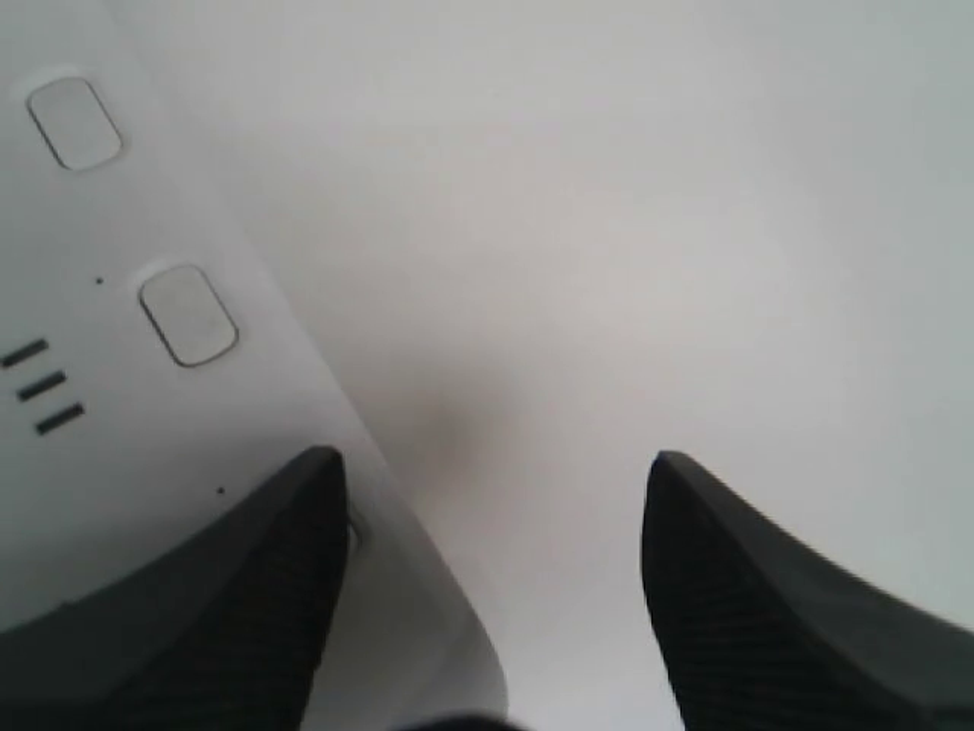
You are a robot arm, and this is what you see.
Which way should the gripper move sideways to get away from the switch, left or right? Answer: Right
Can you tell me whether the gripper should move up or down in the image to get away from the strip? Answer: Down
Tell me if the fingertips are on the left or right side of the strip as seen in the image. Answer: Right
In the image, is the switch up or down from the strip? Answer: Up
